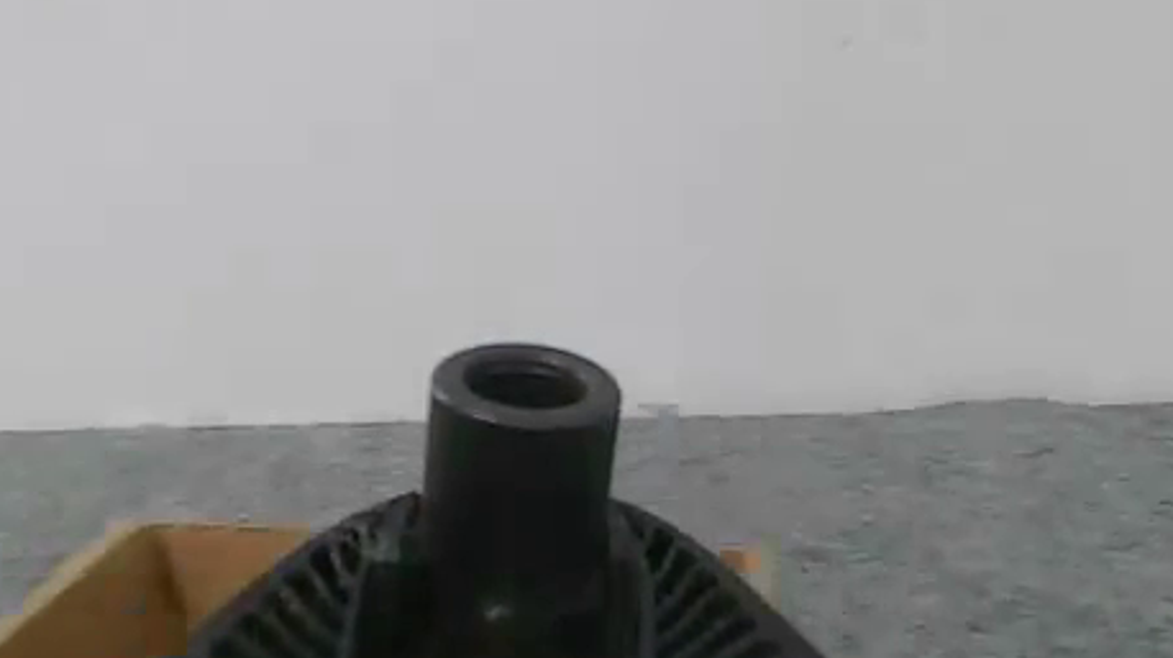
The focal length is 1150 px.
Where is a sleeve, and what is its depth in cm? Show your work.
Pixel: (523, 444)
Edges: (421, 531), (608, 548)
Size in the image = √((608 - 421)² + (548 - 531)²) = 188 px
Real size ≈ 1.8 cm
Distance = focal length · real size / size in the image = 1150 · 1.8 / 188 = 11.0 cm
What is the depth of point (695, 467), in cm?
36.6
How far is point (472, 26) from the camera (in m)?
0.374
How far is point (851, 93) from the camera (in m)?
0.370
